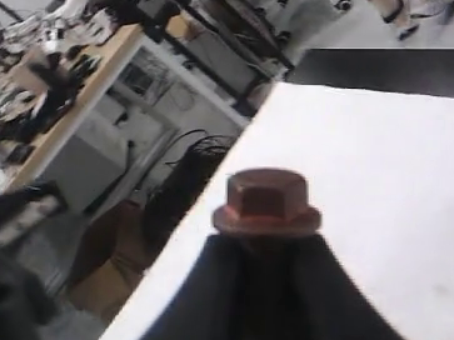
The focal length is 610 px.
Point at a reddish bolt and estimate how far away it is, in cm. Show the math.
Location: (267, 198)
Endpoints: (266, 169), (266, 234)
Size in pixels = 234 - 169 = 65 px
Real size ≈ 1.2 cm
Depth = focal length · real size / size in pixels = 610 · 1.2 / 65 = 11.3 cm
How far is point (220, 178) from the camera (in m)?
0.910
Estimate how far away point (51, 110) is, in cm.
192.3
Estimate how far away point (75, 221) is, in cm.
337.2
